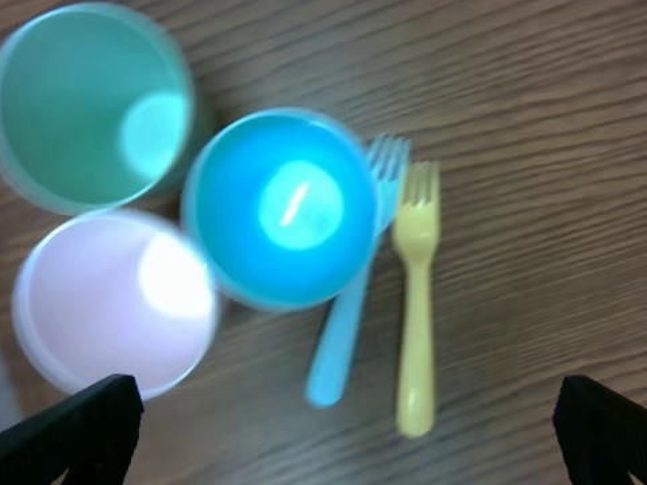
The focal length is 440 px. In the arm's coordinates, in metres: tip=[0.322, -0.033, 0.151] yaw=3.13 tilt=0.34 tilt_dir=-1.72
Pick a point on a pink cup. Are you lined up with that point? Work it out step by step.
Pink cup: at (115, 303)
Where the gripper would land: (331, 305)
Offset right in the image: about -0.090 m
Offset up in the image: about 0.000 m
Image right, in the arm's axes = (cos(yaw), sin(yaw)) = (cos(3.13), sin(3.13)) = (-1.000, 0.012)
Image up, in the arm's axes = (-sin(yaw), cos(yaw)) = (-0.012, -1.000)
Move = offset right * image right + offset up * image up = -0.090 * (-1.000, 0.012) + 0.000 * (-0.012, -1.000) = (0.090, -0.001) m
Goal = tip + move = (0.322, -0.033) + (0.090, -0.001) = (0.412, -0.034) m
Length of the move = sqrt(0.090^2 + (-0.001)^2) = 0.090 m
Lined up (within 0.02 m)? 0.090 >= 0.02, so no
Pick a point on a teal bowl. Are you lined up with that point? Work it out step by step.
Teal bowl: at (280, 195)
Where the gripper would land: (331, 305)
Offset right in the image: about -0.028 m
Offset up in the image: about 0.045 m
Image right, in the arm's axes = (cos(yaw), sin(yaw)) = (cos(3.13), sin(3.13)) = (-1.000, 0.012)
Image up, in the arm's axes = (-sin(yaw), cos(yaw)) = (-0.012, -1.000)
Move = offset right * image right + offset up * image up = -0.028 * (-1.000, 0.012) + 0.045 * (-0.012, -1.000) = (0.027, -0.045) m
Goal = tip + move = (0.322, -0.033) + (0.027, -0.045) = (0.349, -0.078) m
Length of the move = sqrt(0.027^2 + (-0.045)^2) = 0.052 m
Lined up (within 0.02 m)? 0.052 >= 0.02, so no
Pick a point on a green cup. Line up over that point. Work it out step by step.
Green cup: at (96, 129)
Where the gripper would land: (331, 305)
Offset right in the image: about -0.119 m
Offset up in the image: about 0.078 m
Image right, in the arm's axes = (cos(yaw), sin(yaw)) = (cos(3.13), sin(3.13)) = (-1.000, 0.012)
Image up, in the arm's axes = (-sin(yaw), cos(yaw)) = (-0.012, -1.000)
Move = offset right * image right + offset up * image up = -0.119 * (-1.000, 0.012) + 0.078 * (-0.012, -1.000) = (0.118, -0.079) m
Goal = tip + move = (0.322, -0.033) + (0.118, -0.079) = (0.440, -0.112) m
Length of the move = sqrt(0.118^2 + (-0.079)^2) = 0.142 m
Lined up already (within 0.02 m)? 0.142 >= 0.02, so no
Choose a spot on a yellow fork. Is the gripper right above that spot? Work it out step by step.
Yellow fork: at (418, 216)
Where the gripper would land: (331, 305)
Offset right in the image: about 0.051 m
Offset up in the image: about 0.034 m
Image right, in the arm's axes = (cos(yaw), sin(yaw)) = (cos(3.13), sin(3.13)) = (-1.000, 0.012)
Image up, in the arm's axes = (-sin(yaw), cos(yaw)) = (-0.012, -1.000)
Move = offset right * image right + offset up * image up = 0.051 * (-1.000, 0.012) + 0.034 * (-0.012, -1.000) = (-0.051, -0.033) m
Goal = tip + move = (0.322, -0.033) + (-0.051, -0.033) = (0.271, -0.066) m
Length of the move = sqrt((-0.051)^2 + (-0.033)^2) = 0.061 m
Lined up (within 0.02 m)? 0.061 >= 0.02, so no
